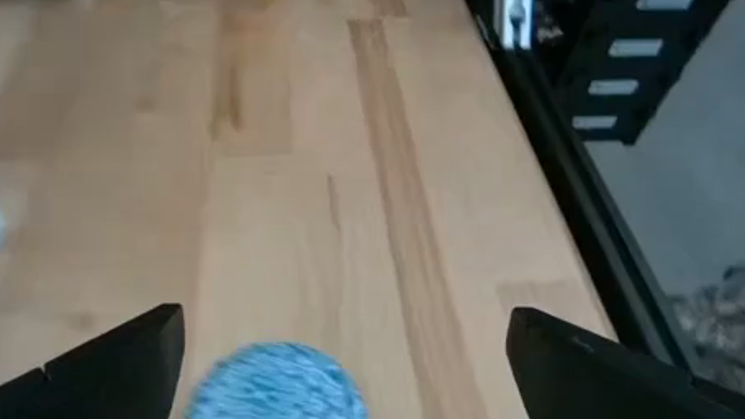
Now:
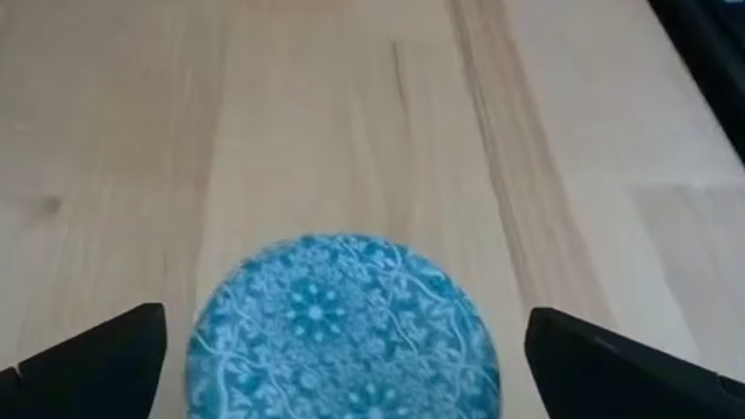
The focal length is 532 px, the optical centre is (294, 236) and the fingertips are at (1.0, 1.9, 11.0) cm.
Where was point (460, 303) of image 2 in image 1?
[349, 386]
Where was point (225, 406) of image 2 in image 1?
out of view
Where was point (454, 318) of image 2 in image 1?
[343, 397]
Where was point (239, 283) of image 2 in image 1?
[214, 377]
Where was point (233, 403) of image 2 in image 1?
out of view
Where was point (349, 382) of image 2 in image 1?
out of view
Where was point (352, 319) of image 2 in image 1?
[282, 398]
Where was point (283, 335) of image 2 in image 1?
[240, 409]
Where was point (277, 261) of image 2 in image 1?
[238, 363]
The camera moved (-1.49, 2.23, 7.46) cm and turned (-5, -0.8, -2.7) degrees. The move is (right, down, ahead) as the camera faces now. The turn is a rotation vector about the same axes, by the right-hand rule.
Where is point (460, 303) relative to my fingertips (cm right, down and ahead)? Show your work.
Match in image 1: (349, 386)
Lens distortion: small
Corrected for the turn = (349, 386) rotated by (5, 0.8, 2.7) degrees = (349, 340)
Shift in x = 349 - 460 = -111 px
Pixels from centre = 349 - 294 = 55 px
Depth = (focal length * move right - pixels from centre * move ahead) / shift = (532 * (-1.49) - 55 * 7.46) / (-111) = (-792.68 - 410.3) / (-111) = -1202.98 / (-111) = 10.8 cm
Right of the camera = (x - centre x) * depth / focal length = (460 - 294) * 10.8 / 532 = 3.4 cm
Down from the camera = (y - centre y) * depth / focal length = (303 - 236) * 10.8 / 532 = 1.4 cm
From the fingertips = (right, down, depth) - fingertips = (3.4, 1.4, 10.8) - (1.0, 1.9, 11.0) = (2.4, -0.5, -0.2) cm
Would closing now pinch that exact spot? maybe
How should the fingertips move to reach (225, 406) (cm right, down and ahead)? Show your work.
Match in image 1: out of view, so can't triangulate
Estimated depth ≈ 9.5 cm
Right of the camera = (x - centre x) * depth / focal length = (225 - 294) * 9.5 / 532 = -1.2 cm
Down from the camera = (y - centre y) * depth / focal length = (406 - 236) * 9.5 / 532 = 3.0 cm
From the fingertips = (right, down, depth) - fingertips = (-1.2, 3.0, 9.5) - (1.0, 1.9, 11.0) = (-2.2, 1.1, -1.5) cm
Would closing now pinch that exact spot? maybe
